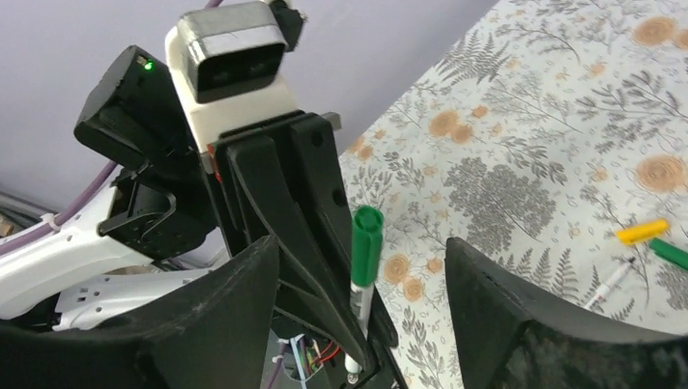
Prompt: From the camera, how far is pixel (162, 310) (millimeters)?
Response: 83 mm

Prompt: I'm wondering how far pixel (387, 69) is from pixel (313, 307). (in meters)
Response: 0.564 m

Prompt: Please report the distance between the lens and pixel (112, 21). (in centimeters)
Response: 54.4 cm

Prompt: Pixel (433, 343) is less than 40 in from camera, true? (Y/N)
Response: Y

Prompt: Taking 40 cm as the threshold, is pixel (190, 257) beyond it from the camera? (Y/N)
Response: Y

